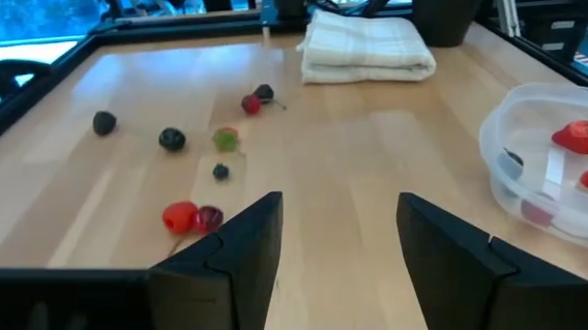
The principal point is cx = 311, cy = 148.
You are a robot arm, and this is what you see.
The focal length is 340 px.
> hey, could you tell me where the small dark blue berry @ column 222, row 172 is compared to the gripper's fingertips? i'd like x, y, z in millimeters, with the camera's axes being x right, y up, z backward.
-91, -2, -194
